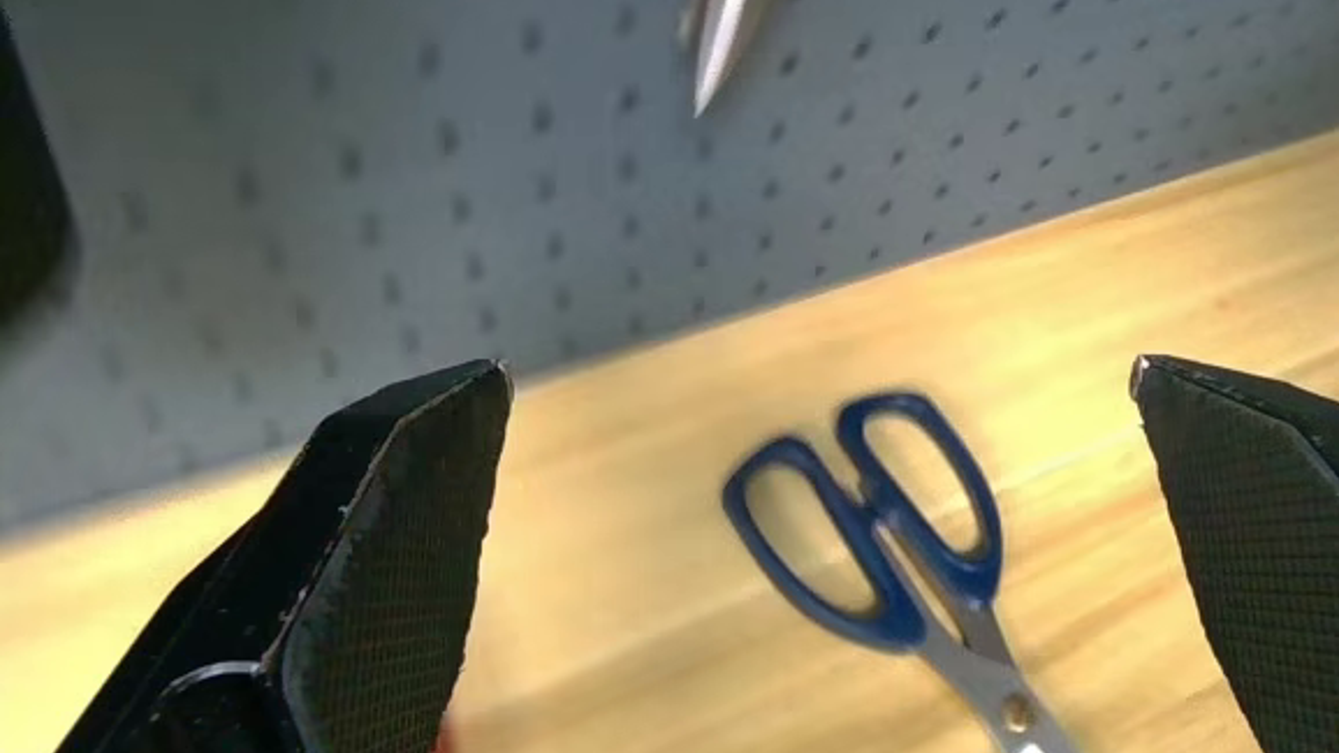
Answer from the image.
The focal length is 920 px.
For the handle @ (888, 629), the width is 37 mm.
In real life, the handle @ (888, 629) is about 76 mm long.
